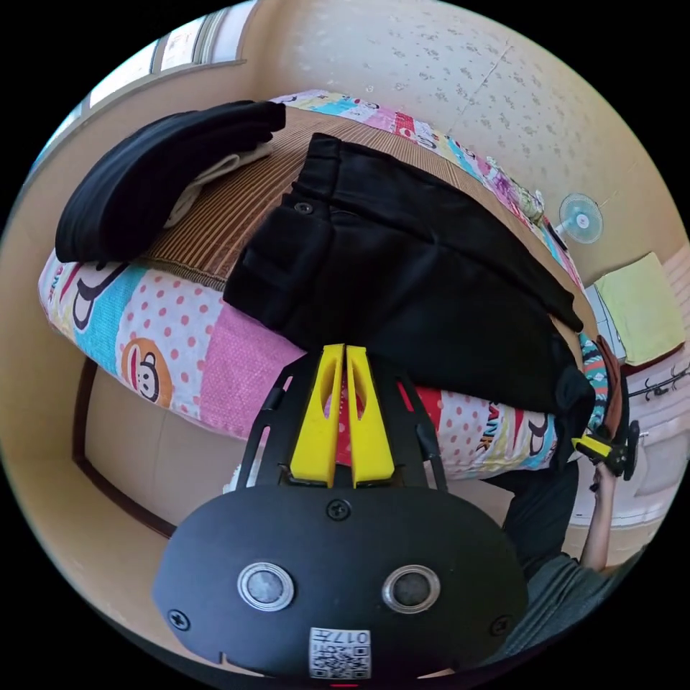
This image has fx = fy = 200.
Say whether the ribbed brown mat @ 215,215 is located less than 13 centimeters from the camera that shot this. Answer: No
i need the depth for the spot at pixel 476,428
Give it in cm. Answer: About 22.5 centimeters
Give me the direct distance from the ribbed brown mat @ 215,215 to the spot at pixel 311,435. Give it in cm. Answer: About 30.0 centimeters
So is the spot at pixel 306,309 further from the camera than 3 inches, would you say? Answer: Yes
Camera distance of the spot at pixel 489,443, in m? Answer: About 0.230 meters
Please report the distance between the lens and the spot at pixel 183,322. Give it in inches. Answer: About 6.3 inches
